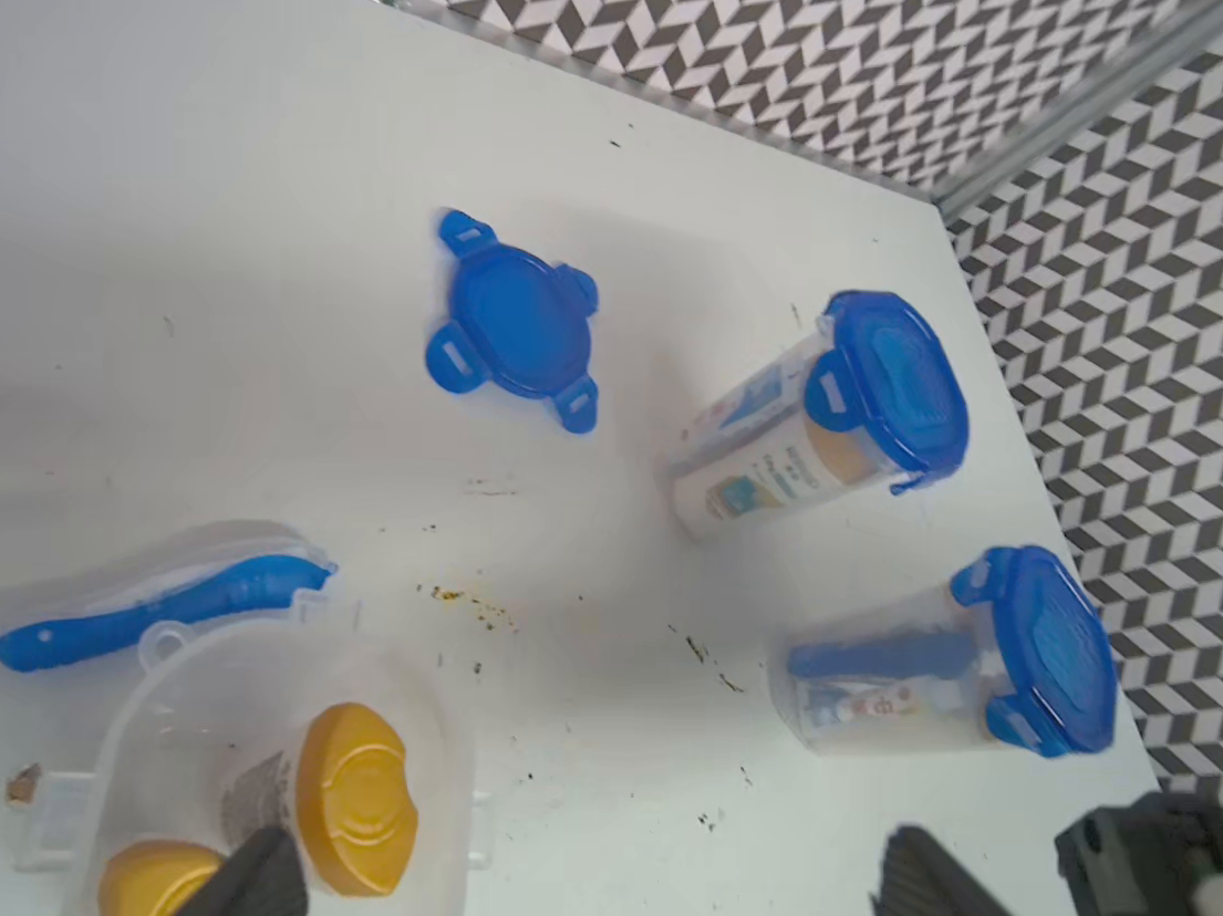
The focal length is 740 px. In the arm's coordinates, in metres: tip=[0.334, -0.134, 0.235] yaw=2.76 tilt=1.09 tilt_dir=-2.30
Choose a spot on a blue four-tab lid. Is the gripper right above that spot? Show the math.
Blue four-tab lid: pixel (1057, 716)
Spot straight below the gripper: (332, 859)
Offset right in the picture ~ 0.286 m
Offset up in the picture ~ 0.051 m
Picture right, in the arm's axes = (cos(yaw), sin(yaw)) = (cos(2.76), sin(2.76)) = (-0.928, 0.372)
Picture up, in the arm's axes = (-sin(yaw), cos(yaw)) = (-0.372, -0.928)
Move = offset right * picture right + offset up * picture up = 0.286 * (-0.928, 0.372) + 0.051 * (-0.372, -0.928) = (-0.284, 0.059) m
New position = tip + move = (0.334, -0.134) + (-0.284, 0.059) = (0.050, -0.075) m
Length of the move = sqrt((-0.284)**2 + 0.059**2) = 0.290 m
Lined up (within 0.02 m)? 0.290 >= 0.02, so no
